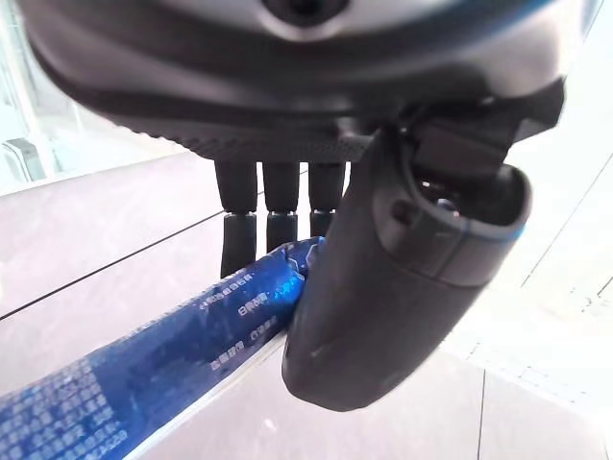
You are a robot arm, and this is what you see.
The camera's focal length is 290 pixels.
What's the camera's distance to the point at (x=126, y=428), in centimetres? 7.0 cm
How far away from the viewer does the point at (x=172, y=104) sit, in centimetres? 5.2 cm
How far off is the point at (x=7, y=340) from whoever took this picture, in centimetres? 34.8 cm
Straight-line distance, the point at (x=91, y=320) to the point at (x=126, y=428), in centimetres? 41.3 cm
Given the point at (x=91, y=320) and the point at (x=43, y=430), return the one closer to the camera. the point at (x=43, y=430)
